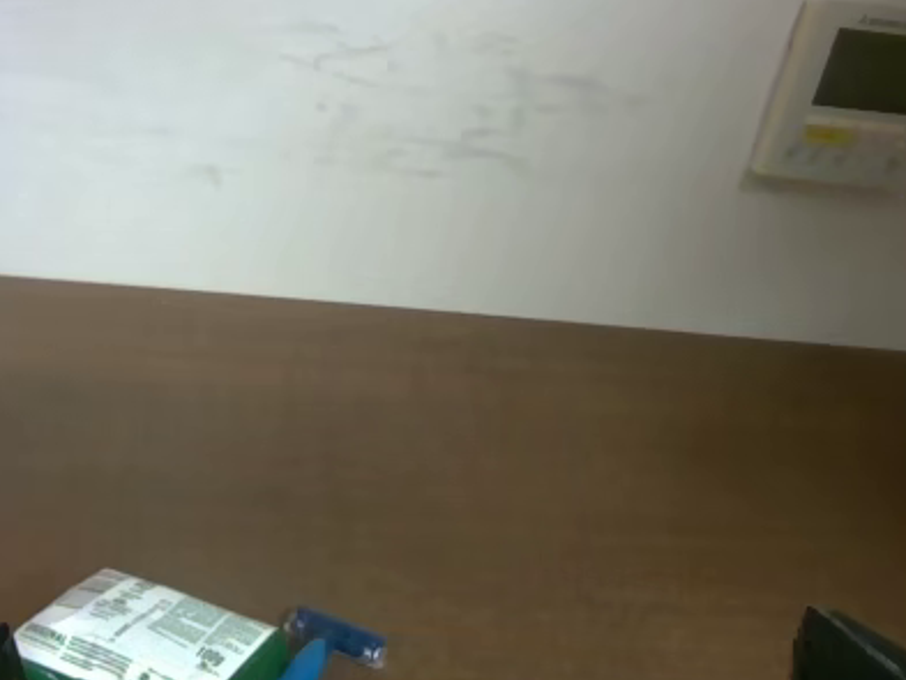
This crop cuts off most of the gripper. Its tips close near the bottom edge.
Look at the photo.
Q: how far left-right is the green-and-white box seen at <153, 667> relative to the hand
A: 7.6 cm to the left
Q: Up or down in the image to point at the green-and-white box seen at <153, 667>?
A: down
Q: how far till the fingertips are even with the green-and-white box seen at <153, 667>
A: 11.4 cm
